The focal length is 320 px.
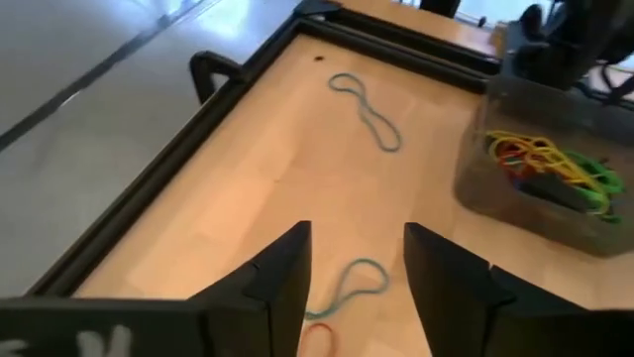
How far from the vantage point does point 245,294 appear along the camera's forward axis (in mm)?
60

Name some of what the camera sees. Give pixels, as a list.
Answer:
- blue rubber band (346, 288)

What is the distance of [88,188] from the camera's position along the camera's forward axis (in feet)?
4.144

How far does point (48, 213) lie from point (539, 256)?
152.0 cm

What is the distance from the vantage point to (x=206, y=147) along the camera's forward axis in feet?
1.181

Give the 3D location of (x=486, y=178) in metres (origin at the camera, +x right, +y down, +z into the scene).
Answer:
(0.160, -0.003, 0.307)

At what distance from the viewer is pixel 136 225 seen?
0.302 m

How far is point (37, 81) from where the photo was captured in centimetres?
155.4

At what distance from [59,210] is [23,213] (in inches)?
4.88

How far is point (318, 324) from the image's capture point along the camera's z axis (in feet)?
0.884

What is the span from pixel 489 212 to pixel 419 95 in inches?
7.36

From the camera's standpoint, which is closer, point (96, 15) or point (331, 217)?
point (331, 217)

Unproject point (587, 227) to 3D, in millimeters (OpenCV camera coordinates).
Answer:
(255, 43, 302)

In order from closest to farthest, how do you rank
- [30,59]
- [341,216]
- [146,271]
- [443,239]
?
[443,239] → [146,271] → [341,216] → [30,59]

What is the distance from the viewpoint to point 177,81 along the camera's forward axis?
1.646 m

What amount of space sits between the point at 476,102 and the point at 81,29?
7.261ft

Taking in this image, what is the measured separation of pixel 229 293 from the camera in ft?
0.199

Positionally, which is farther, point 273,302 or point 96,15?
point 96,15
